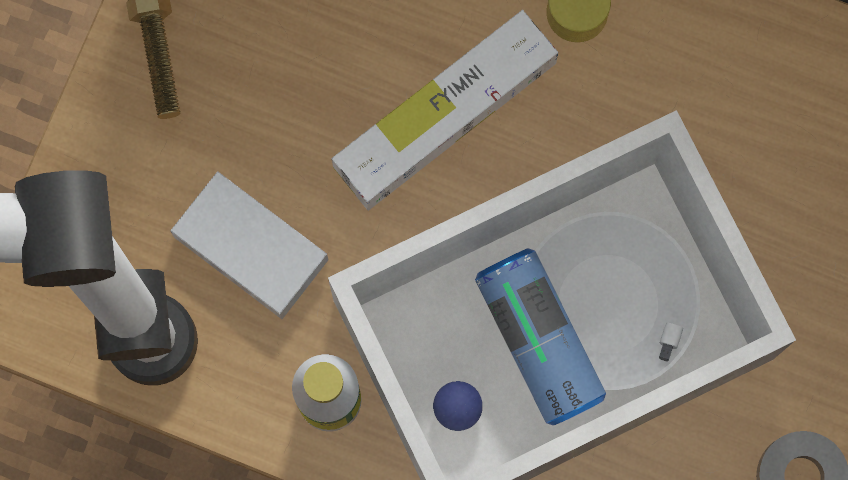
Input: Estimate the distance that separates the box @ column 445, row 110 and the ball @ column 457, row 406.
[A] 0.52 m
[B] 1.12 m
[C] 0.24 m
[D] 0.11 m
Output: [C]
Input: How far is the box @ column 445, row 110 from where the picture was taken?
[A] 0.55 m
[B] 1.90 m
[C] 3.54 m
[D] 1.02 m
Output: [B]
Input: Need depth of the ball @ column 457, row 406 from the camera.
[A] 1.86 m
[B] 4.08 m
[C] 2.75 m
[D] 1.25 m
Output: [A]
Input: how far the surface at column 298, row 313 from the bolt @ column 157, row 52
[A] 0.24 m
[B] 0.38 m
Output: [A]
